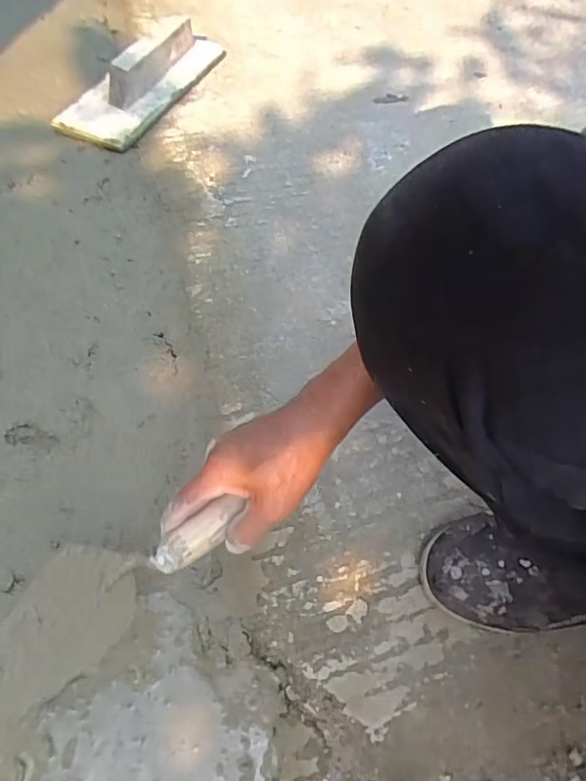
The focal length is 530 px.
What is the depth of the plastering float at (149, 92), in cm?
83.8
